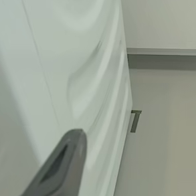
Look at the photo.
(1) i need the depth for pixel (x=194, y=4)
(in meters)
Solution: 0.817 m
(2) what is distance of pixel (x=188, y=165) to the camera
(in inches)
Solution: 25.6 in
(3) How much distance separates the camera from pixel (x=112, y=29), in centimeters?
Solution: 61.0 cm
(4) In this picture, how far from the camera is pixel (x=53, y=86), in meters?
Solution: 0.335 m
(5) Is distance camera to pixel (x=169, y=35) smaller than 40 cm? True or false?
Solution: false
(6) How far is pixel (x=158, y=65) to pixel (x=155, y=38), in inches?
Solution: 5.6 in
